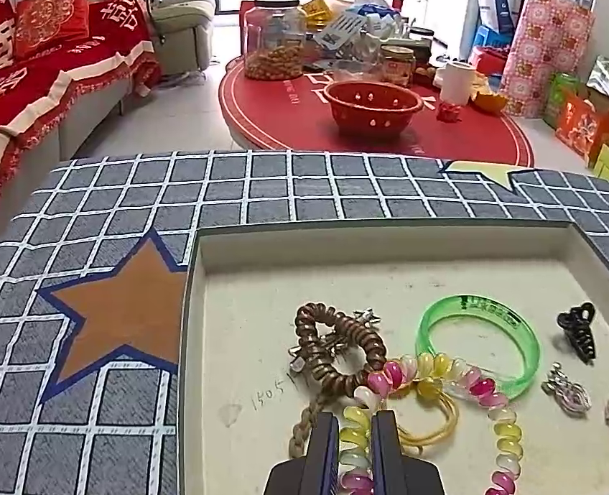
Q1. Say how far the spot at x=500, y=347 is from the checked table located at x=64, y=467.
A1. 0.257 metres

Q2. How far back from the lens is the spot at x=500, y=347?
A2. 0.246 metres

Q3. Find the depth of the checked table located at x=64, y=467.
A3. 0.181 metres

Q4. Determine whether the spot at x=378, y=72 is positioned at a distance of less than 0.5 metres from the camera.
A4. No

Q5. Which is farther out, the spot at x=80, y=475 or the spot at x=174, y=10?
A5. The spot at x=174, y=10

